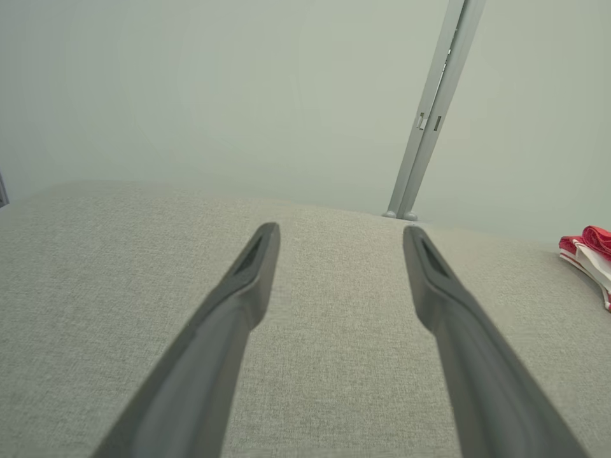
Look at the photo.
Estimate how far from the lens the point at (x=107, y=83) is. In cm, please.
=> 56.1 cm
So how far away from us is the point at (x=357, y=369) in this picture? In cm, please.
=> 22.7 cm
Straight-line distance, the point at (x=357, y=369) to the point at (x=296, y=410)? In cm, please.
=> 5.3 cm
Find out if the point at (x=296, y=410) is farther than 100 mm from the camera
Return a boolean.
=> True
